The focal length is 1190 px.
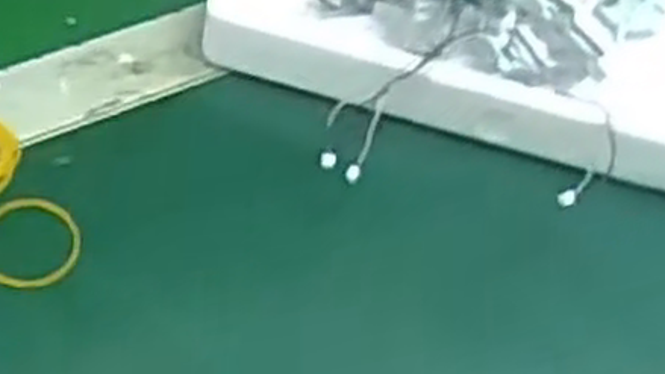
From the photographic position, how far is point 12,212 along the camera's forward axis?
1.412ft

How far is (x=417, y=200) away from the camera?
47.1 centimetres

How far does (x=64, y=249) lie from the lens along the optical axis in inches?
16.67

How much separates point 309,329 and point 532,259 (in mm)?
100

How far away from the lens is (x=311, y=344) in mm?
439

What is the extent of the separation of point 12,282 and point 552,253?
21.2 cm

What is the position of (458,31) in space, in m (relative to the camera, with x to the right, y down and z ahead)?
(0.049, -0.062, 0.491)

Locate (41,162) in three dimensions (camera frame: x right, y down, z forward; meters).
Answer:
(-0.111, -0.010, 0.447)

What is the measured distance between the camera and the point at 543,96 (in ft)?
1.582

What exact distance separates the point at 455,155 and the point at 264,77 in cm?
8.3

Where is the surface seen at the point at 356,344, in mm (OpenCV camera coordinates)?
(9, 59, 445)

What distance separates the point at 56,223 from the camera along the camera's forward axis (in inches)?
16.93

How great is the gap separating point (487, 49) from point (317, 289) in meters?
0.122

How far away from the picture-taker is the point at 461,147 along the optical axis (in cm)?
48.3

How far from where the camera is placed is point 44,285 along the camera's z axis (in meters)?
0.414

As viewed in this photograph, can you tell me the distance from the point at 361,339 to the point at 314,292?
0.026 m

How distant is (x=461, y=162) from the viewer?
0.480 meters
